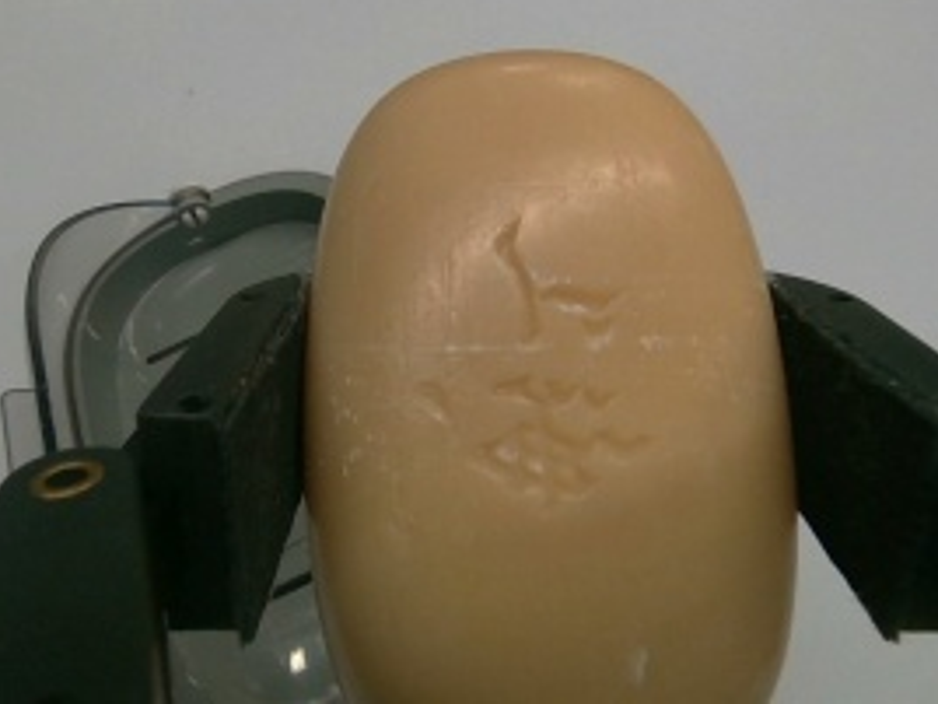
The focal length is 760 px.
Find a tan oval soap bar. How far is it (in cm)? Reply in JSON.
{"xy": [551, 478], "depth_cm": 7.5}
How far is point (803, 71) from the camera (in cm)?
31.7
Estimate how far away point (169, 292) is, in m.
0.197
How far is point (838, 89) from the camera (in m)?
0.312
